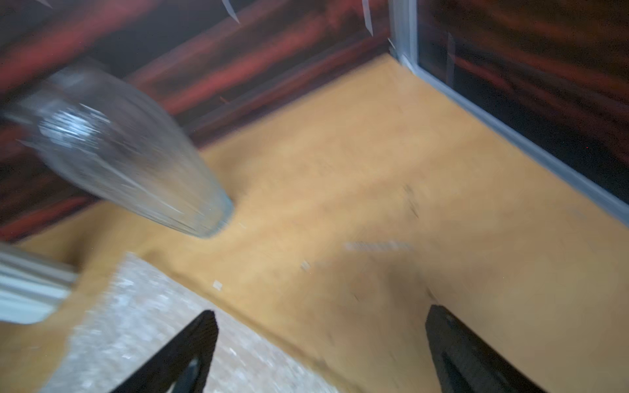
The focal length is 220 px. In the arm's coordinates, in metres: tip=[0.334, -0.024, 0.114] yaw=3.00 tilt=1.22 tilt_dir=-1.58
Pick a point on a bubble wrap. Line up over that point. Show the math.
Bubble wrap: at (147, 307)
Spot straight below the gripper: (364, 359)
Error right in the picture ≈ -0.263 m
Error up in the picture ≈ 0.059 m
Picture right, in the arm's axes = (cos(yaw), sin(yaw)) = (cos(3.00), sin(3.00)) = (-0.990, 0.141)
Picture up, in the arm's axes = (-sin(yaw), cos(yaw)) = (-0.141, -0.990)
Move = error right * picture right + error up * picture up = -0.263 * (-0.990, 0.141) + 0.059 * (-0.141, -0.990) = (0.252, -0.095) m
Goal = tip + move = (0.334, -0.024) + (0.252, -0.095) = (0.586, -0.119) m
Length of the move = sqrt(0.252^2 + (-0.095)^2) = 0.269 m
Already lined up (within 0.02 m)? 0.269 >= 0.02, so no
